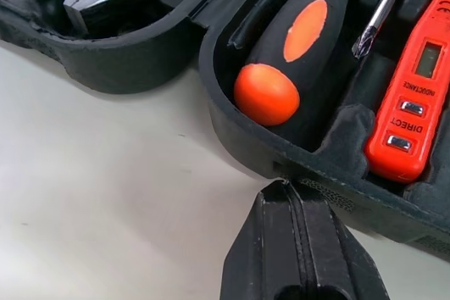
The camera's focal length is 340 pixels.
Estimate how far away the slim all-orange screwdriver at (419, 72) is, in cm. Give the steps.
Physical size ≈ 1.8 cm
Endpoints: (397, 65), (449, 82)
Size in the image = √((449 - 397)² + (82 - 65)²) = 55 px
Distance from the camera = focal length × physical size / size in the image = 340 × 1.8 / 55 = 11.1 cm
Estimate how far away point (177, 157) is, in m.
0.110
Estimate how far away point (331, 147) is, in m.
0.096
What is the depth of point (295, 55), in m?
0.101
